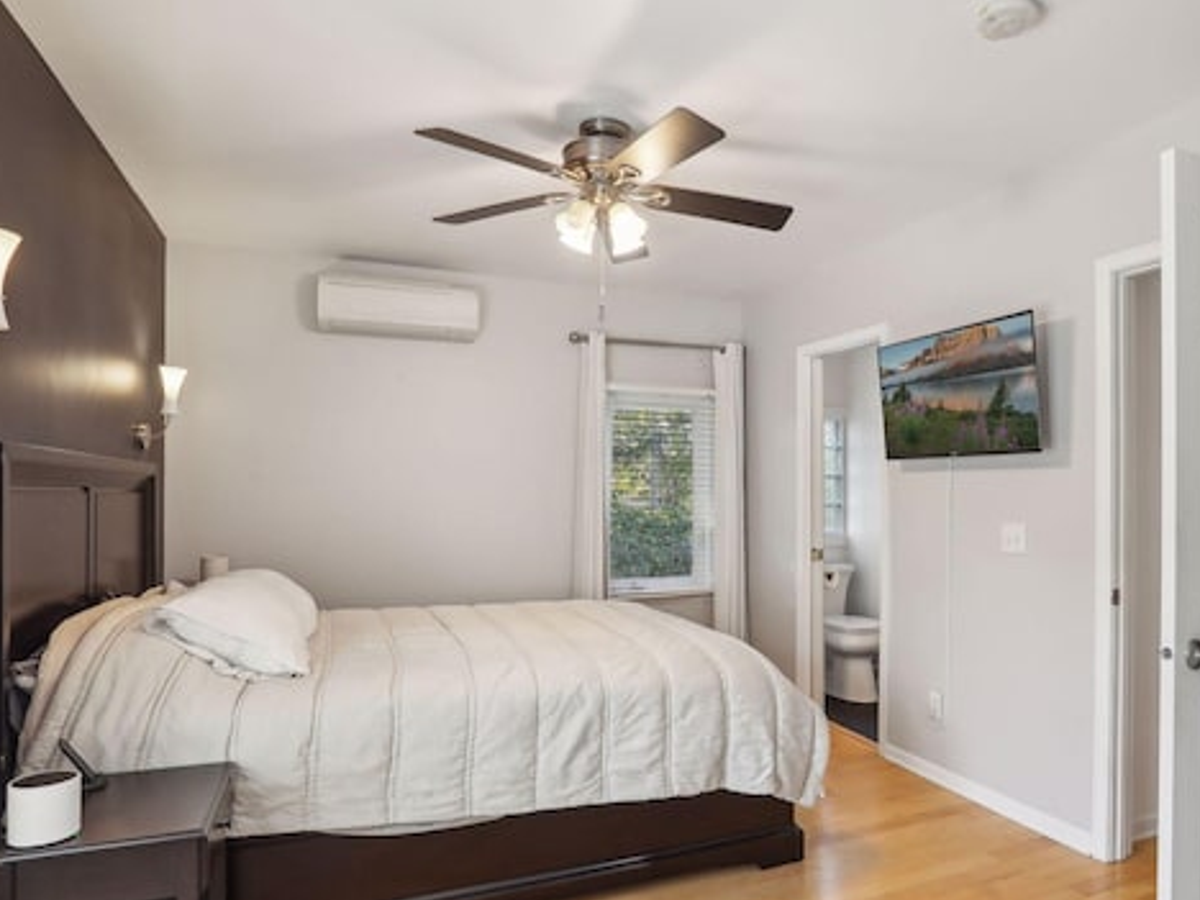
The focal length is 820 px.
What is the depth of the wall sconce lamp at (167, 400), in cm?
340.8
